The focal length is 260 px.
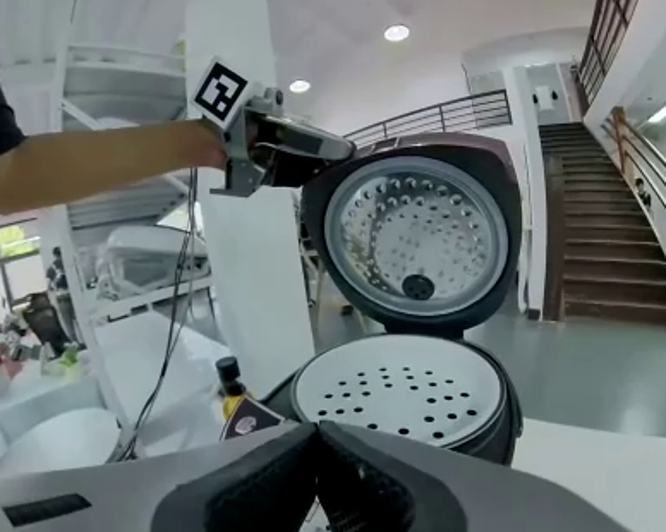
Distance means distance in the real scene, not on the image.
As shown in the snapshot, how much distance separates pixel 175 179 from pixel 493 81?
727.8 cm

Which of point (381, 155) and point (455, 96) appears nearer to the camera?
point (381, 155)

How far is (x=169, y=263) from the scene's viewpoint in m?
0.844

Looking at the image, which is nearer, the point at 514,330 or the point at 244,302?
the point at 244,302

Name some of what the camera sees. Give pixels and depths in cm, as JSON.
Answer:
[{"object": "cooker", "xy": [409, 386], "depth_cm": 31.4}]

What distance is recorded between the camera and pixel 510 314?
6.765 ft

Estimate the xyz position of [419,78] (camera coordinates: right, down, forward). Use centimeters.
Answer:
(219.6, -477.9, 577.7)

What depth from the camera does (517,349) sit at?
1.522m

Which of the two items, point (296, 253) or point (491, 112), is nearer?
point (296, 253)

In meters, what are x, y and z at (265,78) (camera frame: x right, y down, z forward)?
(-0.228, -0.670, 0.808)

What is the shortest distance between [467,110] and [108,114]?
6864 mm

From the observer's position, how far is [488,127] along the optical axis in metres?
5.061

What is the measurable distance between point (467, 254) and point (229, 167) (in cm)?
33.0

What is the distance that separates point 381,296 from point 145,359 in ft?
4.569

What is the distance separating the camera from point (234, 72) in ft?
0.775

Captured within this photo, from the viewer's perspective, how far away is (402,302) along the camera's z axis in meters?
0.396

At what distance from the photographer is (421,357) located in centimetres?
35.9

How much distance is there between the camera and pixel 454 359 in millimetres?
325
